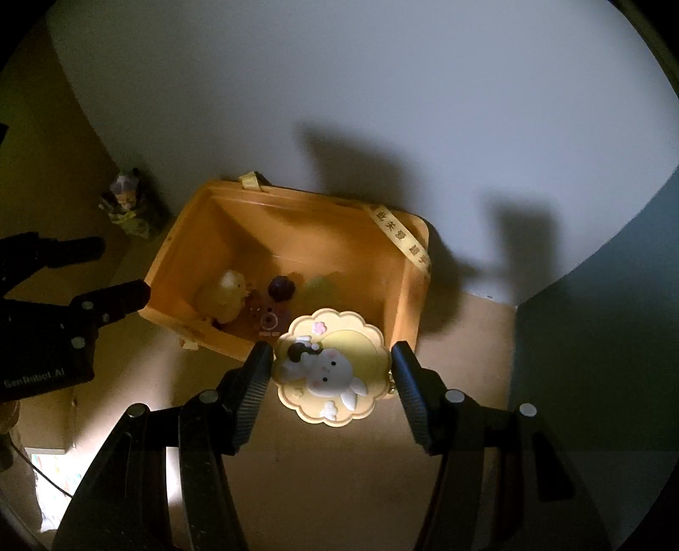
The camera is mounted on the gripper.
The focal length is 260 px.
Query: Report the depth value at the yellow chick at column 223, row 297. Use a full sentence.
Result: The yellow chick at column 223, row 297 sits about 31.8 centimeters away.
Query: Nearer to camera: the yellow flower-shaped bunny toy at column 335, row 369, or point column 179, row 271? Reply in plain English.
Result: Going with the yellow flower-shaped bunny toy at column 335, row 369.
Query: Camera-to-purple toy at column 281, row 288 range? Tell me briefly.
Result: I'd say 36.3 centimeters.
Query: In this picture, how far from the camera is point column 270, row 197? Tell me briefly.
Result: That's 28.7 centimeters.
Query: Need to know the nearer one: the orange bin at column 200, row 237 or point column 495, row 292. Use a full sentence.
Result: It looks like the orange bin at column 200, row 237 is nearer.
